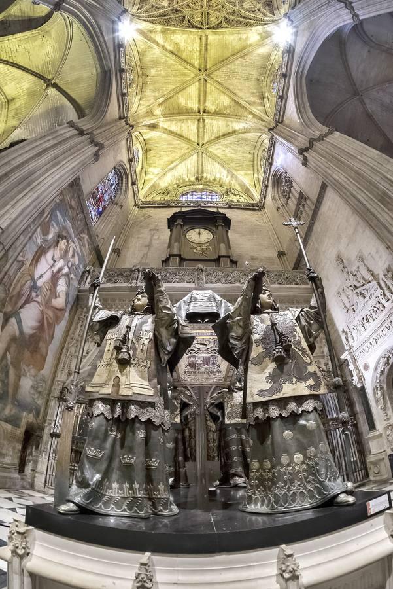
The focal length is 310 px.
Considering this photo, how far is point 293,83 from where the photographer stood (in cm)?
1110

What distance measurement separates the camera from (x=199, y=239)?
13578 mm

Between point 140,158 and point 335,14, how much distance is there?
1076 cm

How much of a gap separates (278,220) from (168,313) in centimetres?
1296

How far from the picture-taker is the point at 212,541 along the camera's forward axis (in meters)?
1.38

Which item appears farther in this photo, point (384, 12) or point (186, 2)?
point (186, 2)

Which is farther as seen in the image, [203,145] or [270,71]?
[203,145]

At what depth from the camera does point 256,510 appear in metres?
2.07

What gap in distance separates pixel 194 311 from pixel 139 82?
47.3 feet

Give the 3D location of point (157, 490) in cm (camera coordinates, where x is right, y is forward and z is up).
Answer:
(-27, 210, -135)

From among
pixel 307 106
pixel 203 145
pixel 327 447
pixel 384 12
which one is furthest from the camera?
pixel 203 145

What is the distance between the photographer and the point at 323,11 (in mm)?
9547

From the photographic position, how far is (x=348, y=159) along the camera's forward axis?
840 centimetres

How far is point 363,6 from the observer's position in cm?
842

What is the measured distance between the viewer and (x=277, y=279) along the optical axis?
10.4m

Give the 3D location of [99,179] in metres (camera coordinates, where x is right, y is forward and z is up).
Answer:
(-3.74, 11.72, 4.41)

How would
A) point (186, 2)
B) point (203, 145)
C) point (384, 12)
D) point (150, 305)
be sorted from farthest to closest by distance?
1. point (203, 145)
2. point (186, 2)
3. point (384, 12)
4. point (150, 305)

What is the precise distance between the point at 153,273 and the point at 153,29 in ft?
48.4

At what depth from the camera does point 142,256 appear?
544 inches

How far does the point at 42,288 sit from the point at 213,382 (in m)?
5.74

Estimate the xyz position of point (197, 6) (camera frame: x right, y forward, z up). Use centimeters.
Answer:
(5, 1275, 1201)

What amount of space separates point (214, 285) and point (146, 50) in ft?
36.7

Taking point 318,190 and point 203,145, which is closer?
point 318,190
